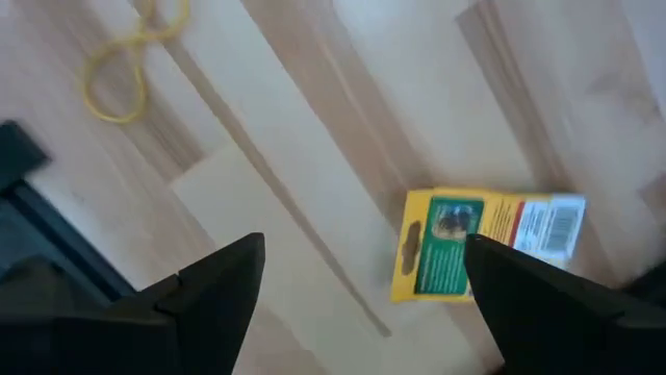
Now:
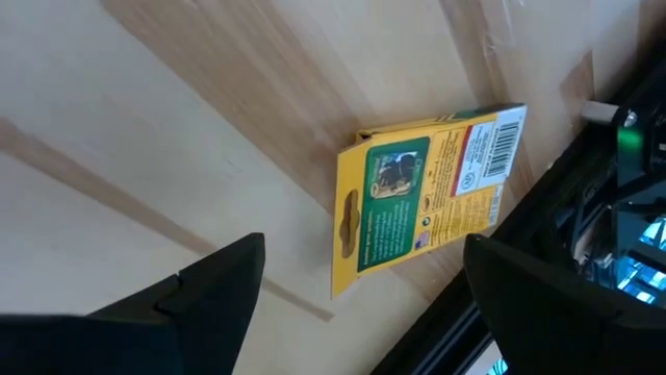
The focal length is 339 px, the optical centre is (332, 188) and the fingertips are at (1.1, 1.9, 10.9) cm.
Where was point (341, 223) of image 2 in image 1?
[403, 244]
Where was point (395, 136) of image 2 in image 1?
[454, 192]
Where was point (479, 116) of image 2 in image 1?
[532, 195]
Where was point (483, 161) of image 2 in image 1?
[539, 235]
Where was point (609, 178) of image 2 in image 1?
out of view
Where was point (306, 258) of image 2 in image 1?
[377, 271]
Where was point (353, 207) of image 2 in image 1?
[414, 234]
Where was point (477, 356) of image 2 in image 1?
out of view
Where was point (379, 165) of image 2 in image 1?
[440, 210]
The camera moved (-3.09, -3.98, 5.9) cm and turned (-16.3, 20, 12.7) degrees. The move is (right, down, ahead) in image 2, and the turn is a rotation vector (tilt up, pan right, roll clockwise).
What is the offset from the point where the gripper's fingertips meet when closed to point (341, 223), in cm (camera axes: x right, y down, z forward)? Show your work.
Same point in image 1: (403, 244)
Lens distortion: small
Corrected for the turn = (403, 244) rotated by (16.3, -20, -12.7) degrees = (283, 143)
Parallax in y = 143 − 223 = -80 px
Pixels from centre = 143 − 188 = -45 px
Depth = (focal length × move down − pixels from centre × move ahead) / parallax = (339 × (-3.98) − (-45) × 5.9) / (-80) = (-1349.22 − (-265.5)) / (-80) = -1083.72 / (-80) = 13.5 cm
Right of the camera = (x − centre x) × depth / focal length = (341 − 332) × 13.5 / 339 = 0.4 cm
Down from the camera = (y − centre y) × depth / focal length = (223 − 188) × 13.5 / 339 = 1.4 cm
From the fingertips = (right, down, depth) − fingertips = (0.4, 1.4, 13.5) − (1.1, 1.9, 10.9) = (-0.7, -0.5, 2.6) cm
Would closing now pinch that exact spot? no
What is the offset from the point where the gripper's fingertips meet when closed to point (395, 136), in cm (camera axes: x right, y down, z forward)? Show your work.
Same point in image 1: (454, 192)
Lens distortion: small
Corrected for the turn = (454, 192) rotated by (16.3, -20, -12.7) degrees = (321, 82)
Parallax in x = 321 − 395 = -74 px
Pixels from centre = 321 − 332 = -11 px
Depth = (focal length × move right − pixels from centre × move ahead) / parallax = (339 × (-3.09) − (-11) × 5.9) / (-74) = (-1047.51 − (-64.9)) / (-74) = -982.61 / (-74) = 13.3 cm
Right of the camera = (x − centre x) × depth / focal length = (395 − 332) × 13.3 / 339 = 2.5 cm
Down from the camera = (y − centre y) × depth / focal length = (136 − 188) × 13.3 / 339 = -2.0 cm
From the fingertips = (right, down, depth) − fingertips = (2.5, -2.0, 13.3) − (1.1, 1.9, 10.9) = (1.4, -3.9, 2.4) cm
Would closing now pinch that exact spot? no
